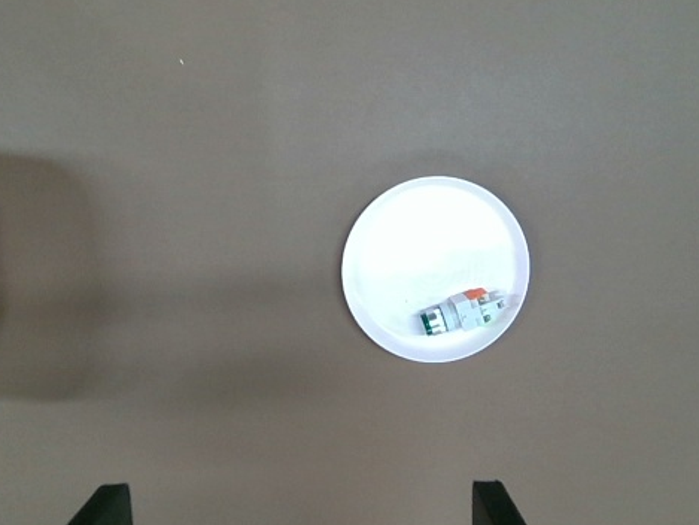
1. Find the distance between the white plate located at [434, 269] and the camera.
approx. 584 mm
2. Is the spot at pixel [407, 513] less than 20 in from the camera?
no
